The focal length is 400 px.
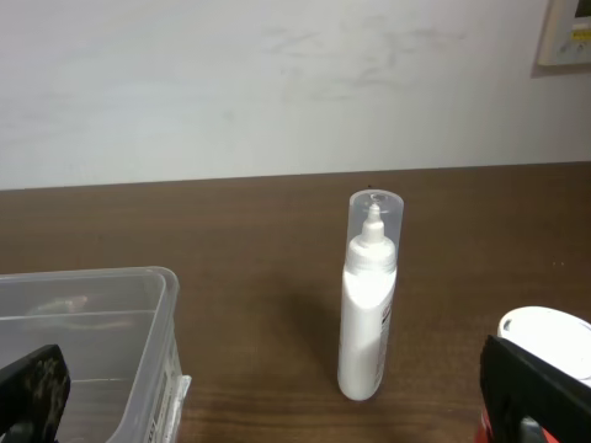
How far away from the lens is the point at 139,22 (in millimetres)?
515

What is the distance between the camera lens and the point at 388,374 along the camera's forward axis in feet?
0.99

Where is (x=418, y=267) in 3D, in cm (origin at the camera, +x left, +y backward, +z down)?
(-12.2, -41.4, 4.6)

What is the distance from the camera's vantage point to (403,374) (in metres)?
0.30

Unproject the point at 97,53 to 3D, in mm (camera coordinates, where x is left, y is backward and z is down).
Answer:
(276, -531, -235)

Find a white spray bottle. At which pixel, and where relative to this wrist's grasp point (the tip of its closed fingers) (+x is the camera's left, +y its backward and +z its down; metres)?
(371, 305), offset (-0.051, -0.134, 0.013)

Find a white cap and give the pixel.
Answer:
(557, 351)

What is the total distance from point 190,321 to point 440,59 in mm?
469

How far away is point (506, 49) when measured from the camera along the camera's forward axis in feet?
1.81

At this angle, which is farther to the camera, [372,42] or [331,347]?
[372,42]

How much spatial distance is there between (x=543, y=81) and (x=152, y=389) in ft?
2.05

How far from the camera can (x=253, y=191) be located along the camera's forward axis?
586 mm

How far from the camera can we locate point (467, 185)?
577 mm

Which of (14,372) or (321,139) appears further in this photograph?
(321,139)

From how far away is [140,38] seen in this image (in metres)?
0.53

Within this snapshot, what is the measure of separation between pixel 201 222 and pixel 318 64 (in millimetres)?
268

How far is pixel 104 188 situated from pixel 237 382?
0.45 m

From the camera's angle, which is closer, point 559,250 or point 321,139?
point 559,250

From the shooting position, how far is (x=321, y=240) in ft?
1.52
